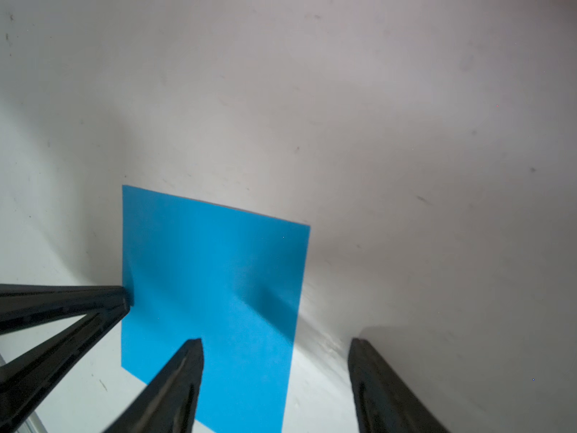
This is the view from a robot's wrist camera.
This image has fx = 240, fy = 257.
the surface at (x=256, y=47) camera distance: 0.097m
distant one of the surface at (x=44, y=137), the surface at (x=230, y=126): The surface at (x=44, y=137)
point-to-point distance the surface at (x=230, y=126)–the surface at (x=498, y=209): 0.099m
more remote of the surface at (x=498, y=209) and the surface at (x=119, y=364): The surface at (x=119, y=364)
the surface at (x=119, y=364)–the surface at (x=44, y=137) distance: 0.158m
